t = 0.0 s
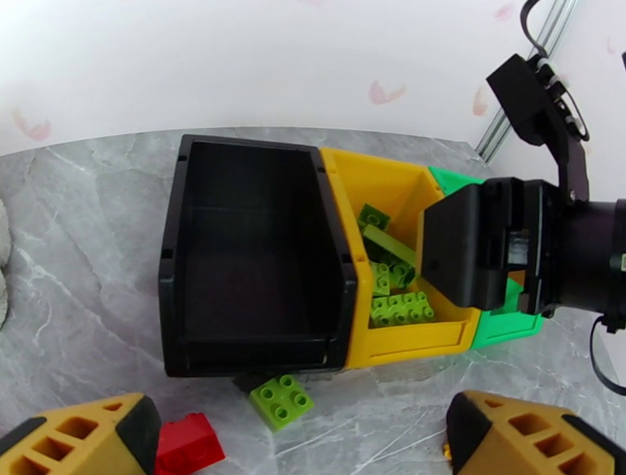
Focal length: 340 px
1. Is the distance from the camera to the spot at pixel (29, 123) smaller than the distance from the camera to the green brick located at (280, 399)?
No
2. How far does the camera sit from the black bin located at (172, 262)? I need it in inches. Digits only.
7.1
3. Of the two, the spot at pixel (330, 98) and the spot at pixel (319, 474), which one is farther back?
spot at pixel (330, 98)
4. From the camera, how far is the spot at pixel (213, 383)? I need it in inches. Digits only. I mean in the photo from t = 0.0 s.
8.5
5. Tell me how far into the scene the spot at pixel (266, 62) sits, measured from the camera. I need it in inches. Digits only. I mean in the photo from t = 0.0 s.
14.5
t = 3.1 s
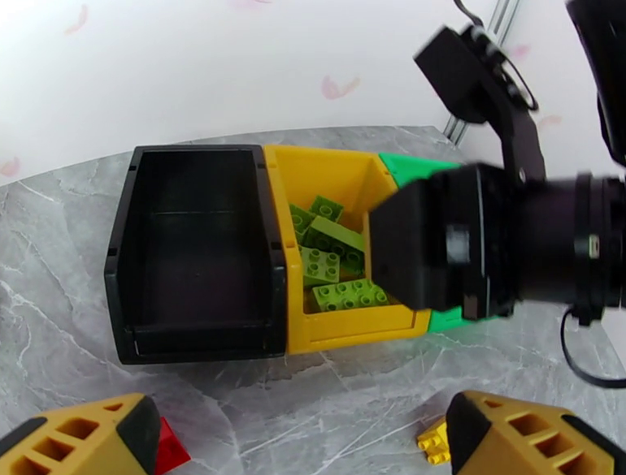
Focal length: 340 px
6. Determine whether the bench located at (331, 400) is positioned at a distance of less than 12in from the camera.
Yes
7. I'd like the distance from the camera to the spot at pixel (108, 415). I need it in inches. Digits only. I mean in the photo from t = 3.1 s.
2.7
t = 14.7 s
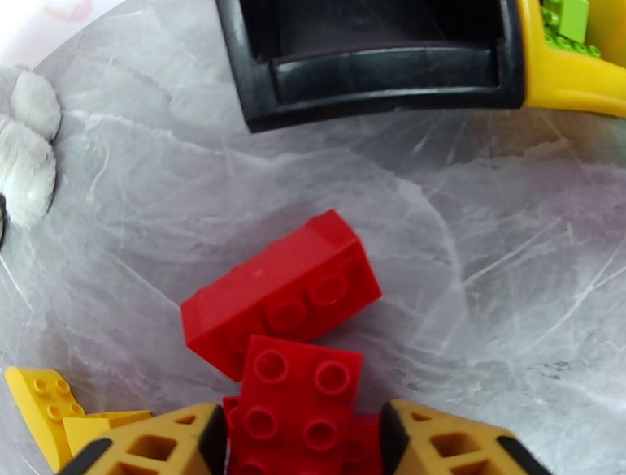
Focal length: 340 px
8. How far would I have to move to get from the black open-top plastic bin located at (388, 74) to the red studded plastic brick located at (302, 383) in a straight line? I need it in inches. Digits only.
4.3
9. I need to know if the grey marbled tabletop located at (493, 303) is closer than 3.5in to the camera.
No
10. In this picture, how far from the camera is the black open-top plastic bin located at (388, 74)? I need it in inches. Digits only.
4.6
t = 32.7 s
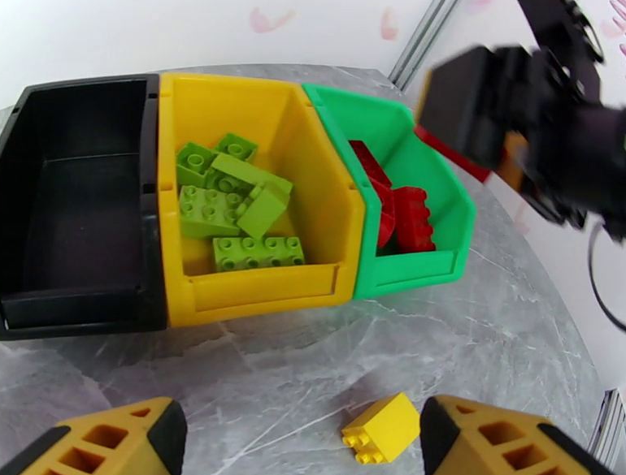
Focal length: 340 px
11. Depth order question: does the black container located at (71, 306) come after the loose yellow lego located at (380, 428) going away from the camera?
No
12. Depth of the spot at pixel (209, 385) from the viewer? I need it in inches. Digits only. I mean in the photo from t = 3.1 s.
8.9
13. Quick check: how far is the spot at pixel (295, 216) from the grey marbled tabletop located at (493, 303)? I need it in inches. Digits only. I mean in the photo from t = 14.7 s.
3.6
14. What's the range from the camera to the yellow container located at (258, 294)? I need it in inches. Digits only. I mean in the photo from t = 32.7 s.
7.6
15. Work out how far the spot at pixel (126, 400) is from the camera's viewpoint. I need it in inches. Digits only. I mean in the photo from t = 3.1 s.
3.0
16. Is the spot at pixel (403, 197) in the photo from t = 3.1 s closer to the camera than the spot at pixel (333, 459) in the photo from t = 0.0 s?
Yes
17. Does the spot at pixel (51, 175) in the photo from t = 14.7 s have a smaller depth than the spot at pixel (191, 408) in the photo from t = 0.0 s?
Yes
